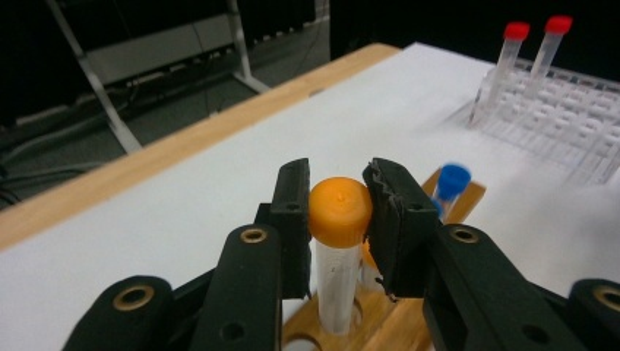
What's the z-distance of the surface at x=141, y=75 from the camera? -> 74.0 inches
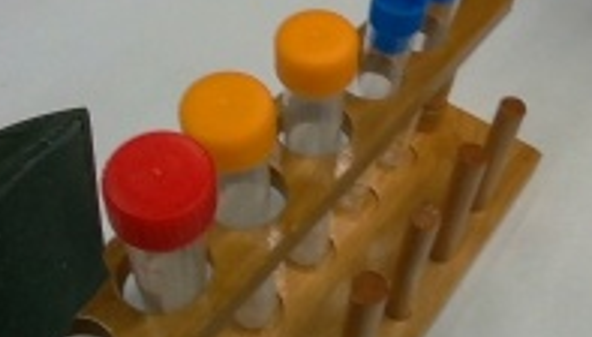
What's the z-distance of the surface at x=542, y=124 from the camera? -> 12.3 inches
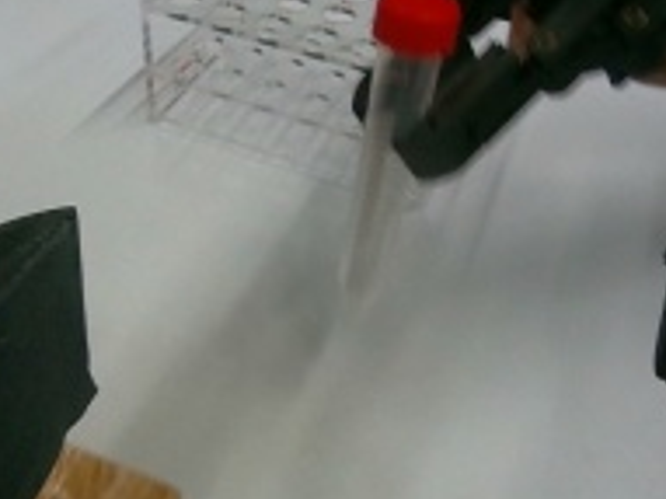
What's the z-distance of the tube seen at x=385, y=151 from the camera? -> 8.4 inches
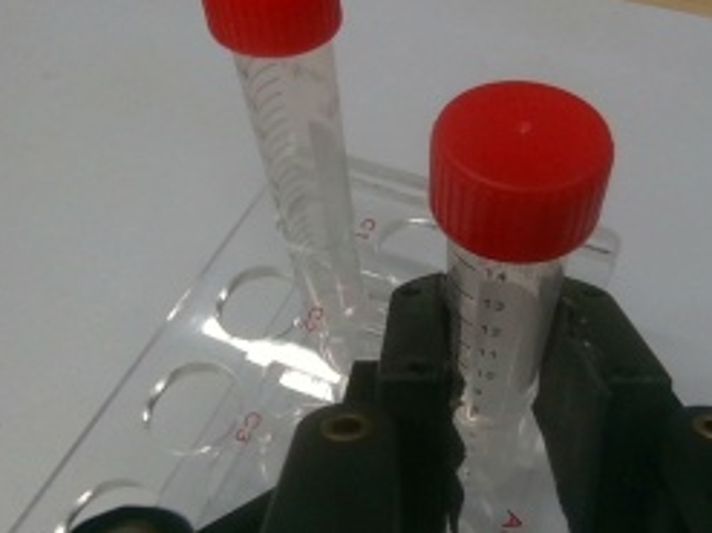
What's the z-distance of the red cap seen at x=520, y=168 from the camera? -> 2.1 inches
